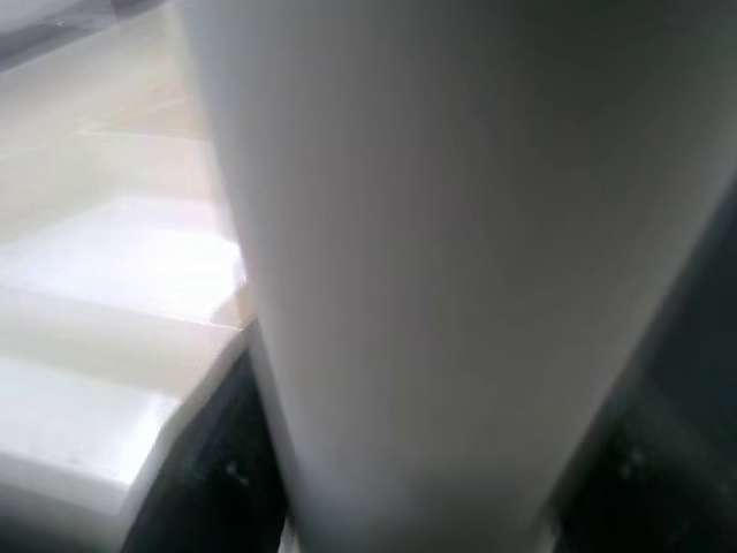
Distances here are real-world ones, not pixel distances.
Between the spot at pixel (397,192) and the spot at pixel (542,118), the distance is 1.5 centimeters.
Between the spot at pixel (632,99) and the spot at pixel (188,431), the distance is 6.1 centimeters.
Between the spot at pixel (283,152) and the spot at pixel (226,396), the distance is 3.3 centimeters.
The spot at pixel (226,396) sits 6.1 centimeters from the camera.
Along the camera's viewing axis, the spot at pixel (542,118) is 4.3 centimeters out.
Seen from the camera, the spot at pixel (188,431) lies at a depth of 5.8 centimeters.
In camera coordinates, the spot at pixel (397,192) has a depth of 4.7 centimeters.
